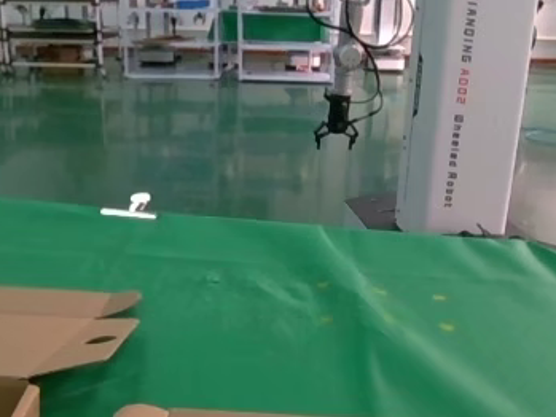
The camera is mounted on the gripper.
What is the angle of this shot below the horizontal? 22°
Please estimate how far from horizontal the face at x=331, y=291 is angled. 0°
